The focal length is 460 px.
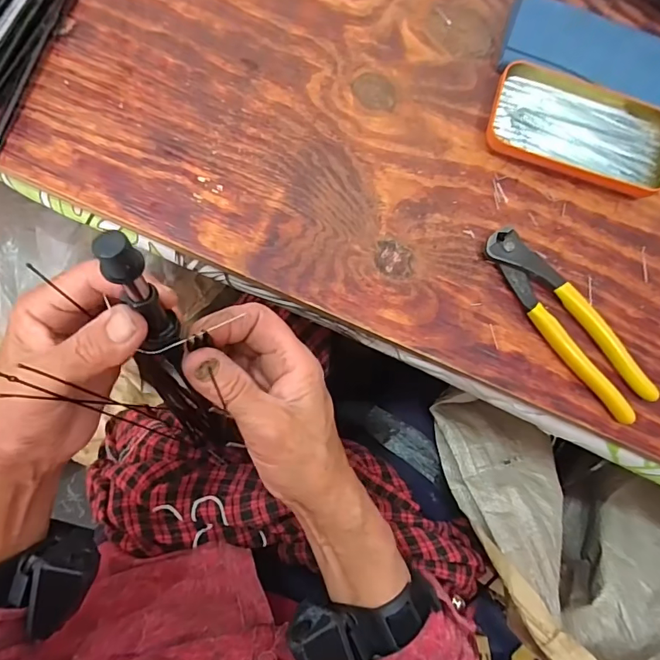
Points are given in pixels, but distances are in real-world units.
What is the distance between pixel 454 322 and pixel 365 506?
14.9cm

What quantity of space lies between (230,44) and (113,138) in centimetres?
11.7

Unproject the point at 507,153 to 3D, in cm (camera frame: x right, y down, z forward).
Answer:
(13.9, -13.9, 37.2)

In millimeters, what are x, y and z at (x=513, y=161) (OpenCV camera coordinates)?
(146, -133, 375)

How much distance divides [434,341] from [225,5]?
30.9cm

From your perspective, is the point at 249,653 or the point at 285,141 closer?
the point at 249,653

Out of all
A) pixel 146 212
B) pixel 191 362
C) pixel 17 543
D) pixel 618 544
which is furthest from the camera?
pixel 618 544

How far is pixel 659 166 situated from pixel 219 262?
1.140 feet

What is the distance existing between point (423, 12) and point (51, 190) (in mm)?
326

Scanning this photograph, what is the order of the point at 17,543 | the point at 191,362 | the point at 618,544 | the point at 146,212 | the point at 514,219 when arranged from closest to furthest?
the point at 191,362
the point at 17,543
the point at 146,212
the point at 514,219
the point at 618,544

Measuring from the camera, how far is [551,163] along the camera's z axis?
37.1cm

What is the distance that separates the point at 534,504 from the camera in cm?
47.5

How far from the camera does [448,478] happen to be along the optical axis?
503 millimetres

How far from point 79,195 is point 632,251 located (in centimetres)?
41.9

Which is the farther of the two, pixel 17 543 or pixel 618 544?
pixel 618 544

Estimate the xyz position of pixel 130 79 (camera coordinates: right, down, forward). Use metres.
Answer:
(-0.149, -0.187, 0.350)

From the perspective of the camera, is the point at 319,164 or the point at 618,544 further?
the point at 618,544

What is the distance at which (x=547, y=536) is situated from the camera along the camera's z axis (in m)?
0.46

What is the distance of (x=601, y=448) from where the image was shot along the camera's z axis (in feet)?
1.20

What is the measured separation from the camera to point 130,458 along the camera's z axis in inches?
17.66

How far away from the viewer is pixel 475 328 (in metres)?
0.34

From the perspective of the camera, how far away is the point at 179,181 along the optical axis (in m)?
0.34

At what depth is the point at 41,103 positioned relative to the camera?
0.34m
